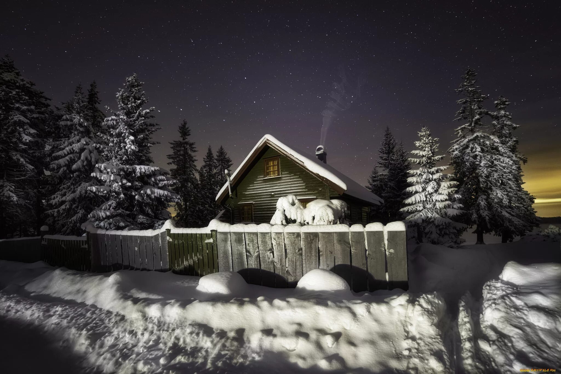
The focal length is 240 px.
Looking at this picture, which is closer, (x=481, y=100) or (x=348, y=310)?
(x=348, y=310)

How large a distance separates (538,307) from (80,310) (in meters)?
7.24

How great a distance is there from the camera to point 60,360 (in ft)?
11.9

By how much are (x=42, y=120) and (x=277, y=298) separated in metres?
27.6

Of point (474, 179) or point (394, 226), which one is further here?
point (474, 179)

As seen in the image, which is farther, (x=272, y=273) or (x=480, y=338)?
(x=272, y=273)

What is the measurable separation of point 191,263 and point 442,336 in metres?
5.48

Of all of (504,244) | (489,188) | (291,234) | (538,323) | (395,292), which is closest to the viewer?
(538,323)

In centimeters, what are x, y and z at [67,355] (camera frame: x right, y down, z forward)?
(-326, 258, 371)

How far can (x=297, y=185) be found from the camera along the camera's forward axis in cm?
1380

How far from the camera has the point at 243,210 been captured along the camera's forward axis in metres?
16.4

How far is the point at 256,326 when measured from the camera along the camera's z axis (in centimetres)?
333

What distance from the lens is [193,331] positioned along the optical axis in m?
3.41

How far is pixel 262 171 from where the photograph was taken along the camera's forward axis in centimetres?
1538

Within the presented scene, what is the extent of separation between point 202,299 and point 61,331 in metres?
2.65

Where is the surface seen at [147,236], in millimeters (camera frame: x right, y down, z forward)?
(-3916, 1468, 7129)

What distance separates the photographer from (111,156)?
16188 mm

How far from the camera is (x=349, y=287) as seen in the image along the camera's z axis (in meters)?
4.25

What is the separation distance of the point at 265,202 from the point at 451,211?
11.9m

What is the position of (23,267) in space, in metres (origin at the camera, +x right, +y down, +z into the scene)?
(-10.11, 3.16, 9.52)

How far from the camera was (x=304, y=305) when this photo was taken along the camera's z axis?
3.38 metres

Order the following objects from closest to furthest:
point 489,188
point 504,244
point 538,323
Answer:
point 538,323
point 504,244
point 489,188

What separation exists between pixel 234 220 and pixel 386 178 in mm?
18948
